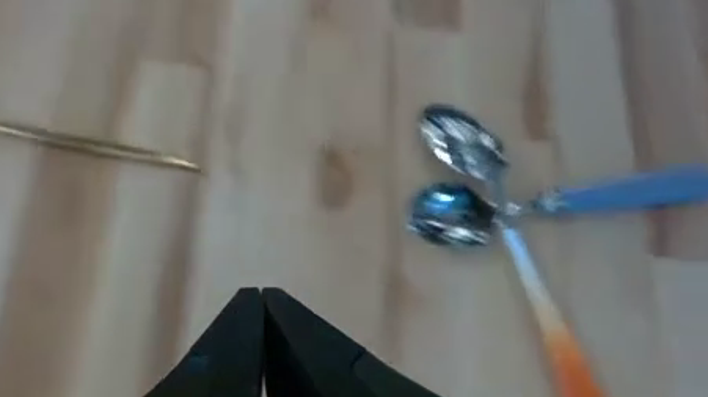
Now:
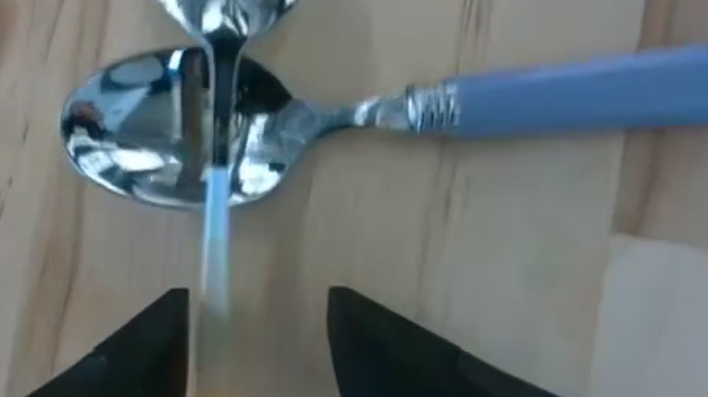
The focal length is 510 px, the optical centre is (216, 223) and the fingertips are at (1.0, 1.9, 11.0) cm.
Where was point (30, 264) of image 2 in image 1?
[383, 285]
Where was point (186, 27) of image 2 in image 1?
[460, 172]
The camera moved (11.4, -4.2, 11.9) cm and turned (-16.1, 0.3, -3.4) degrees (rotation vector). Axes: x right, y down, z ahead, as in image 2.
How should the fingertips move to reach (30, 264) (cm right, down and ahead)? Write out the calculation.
In image 1: (383, 285)
Lens distortion: small
With the camera's turn undone = (383, 285) rotated by (16.1, -0.3, 3.4) degrees = (381, 151)
Parallax in x = 381 - 30 = 351 px
Pixels from centre = 381 - 216 = 165 px
Depth = (focal length * move right - pixels from centre * move ahead) / parallax = (510 * 11.4 - 165 * 11.9) / 351 = (5814 - 1963.5) / 351 = 3850.5 / 351 = 11.0 cm
Right of the camera = (x - centre x) * depth / focal length = (30 - 216) * 11.0 / 510 = -4.0 cm
Down from the camera = (y - centre y) * depth / focal length = (264 - 223) * 11.0 / 510 = 0.9 cm
Offset = (right, down, depth) - fingertips = (-4.0, 0.9, 11.0) - (1.0, 1.9, 11.0) = (-5.0, -1.0, 0.0) cm
Is that point where the fingertips would close? no
